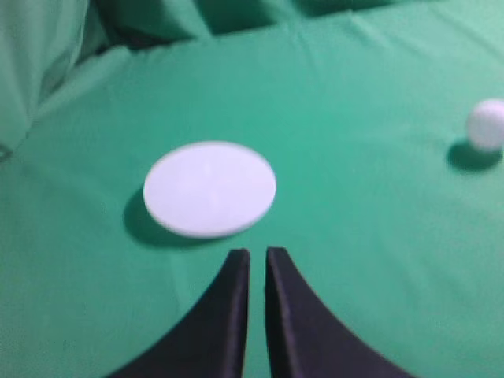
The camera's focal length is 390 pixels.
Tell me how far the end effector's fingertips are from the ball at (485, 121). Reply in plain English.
The ball at (485, 121) sits 29.6 cm from the gripper's fingertips.

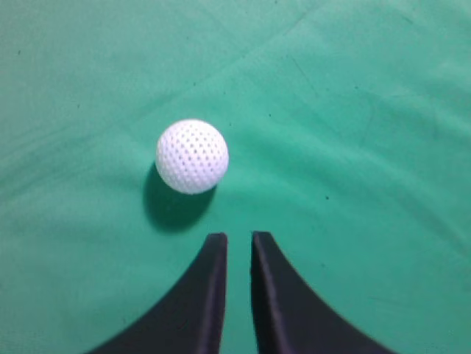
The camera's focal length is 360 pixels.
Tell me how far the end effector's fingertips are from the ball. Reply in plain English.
The ball sits 7.6 cm from the gripper's fingertips.

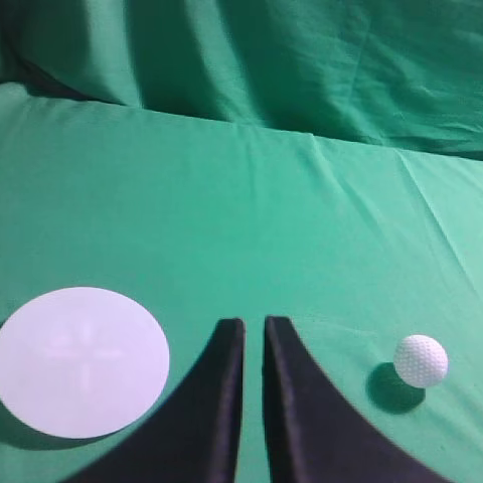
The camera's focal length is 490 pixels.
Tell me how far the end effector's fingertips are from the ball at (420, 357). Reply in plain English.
The ball at (420, 357) sits 29.3 cm from the gripper's fingertips.

